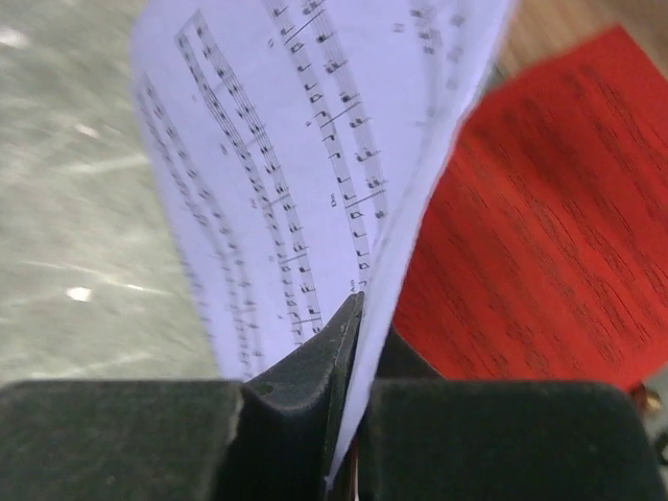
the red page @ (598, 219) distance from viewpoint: 27.7 centimetres
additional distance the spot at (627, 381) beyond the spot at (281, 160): 5.5 centimetres
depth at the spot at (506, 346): 27.6 centimetres
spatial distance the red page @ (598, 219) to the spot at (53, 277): 35.2 centimetres
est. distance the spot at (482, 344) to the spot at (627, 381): 8.6 centimetres
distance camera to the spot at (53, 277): 30.6 centimetres
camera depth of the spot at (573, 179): 28.5 centimetres
